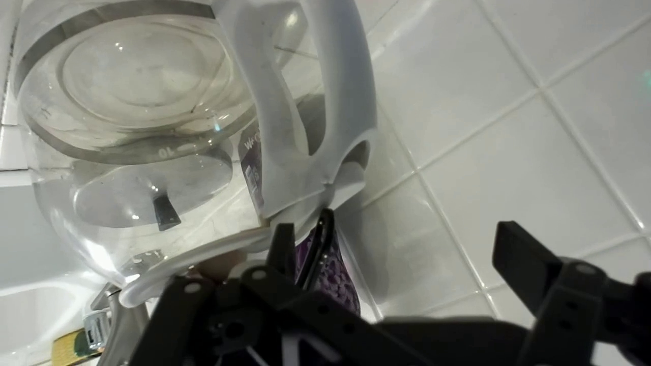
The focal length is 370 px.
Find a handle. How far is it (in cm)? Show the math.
Position in the image: (299, 174)
Edges: (256, 105), (373, 77)
Apparent size = sqrt((373 - 256)**2 + (105 - 77)**2) = 120 px
Physical size ~ 5.7 cm
Distance = focal length * physical size / apparent size = 370 * 5.7 / 120 = 17.6 cm
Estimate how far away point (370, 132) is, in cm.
16.3
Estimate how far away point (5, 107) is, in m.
0.229
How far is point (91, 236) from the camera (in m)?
0.191
